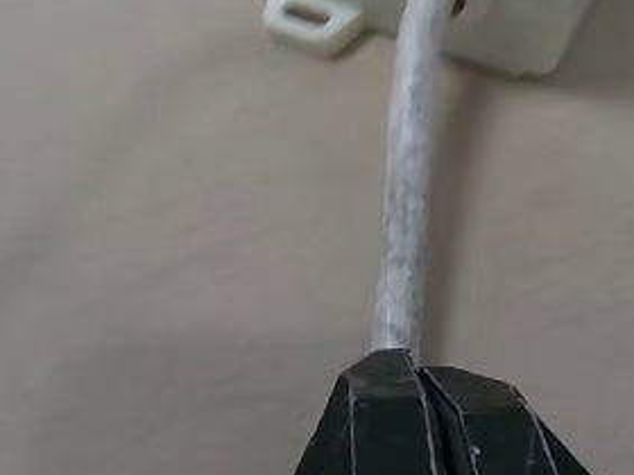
Can you tell how far the point at column 598, row 173 is from the camera? [metres] Number only.
0.143
Can you tell how far the point at column 399, row 93 is from the camera? [metres] Number only.
0.133
Can you tell how far the point at column 121, row 127 is from the camera? [metres] Number only.
0.155
Can you tell how far the point at column 189, row 150 is from the camera? [metres] Number only.
0.151
Can you tell how far the point at column 146, row 238 is from the camera? [metres] Number only.
0.142
Can you tell how far the point at column 558, row 102 is from the camera? [metres] Number only.
0.151
Please tell me the depth of the point at column 173, row 98 as seen from the camera. [metres] Number only.
0.158
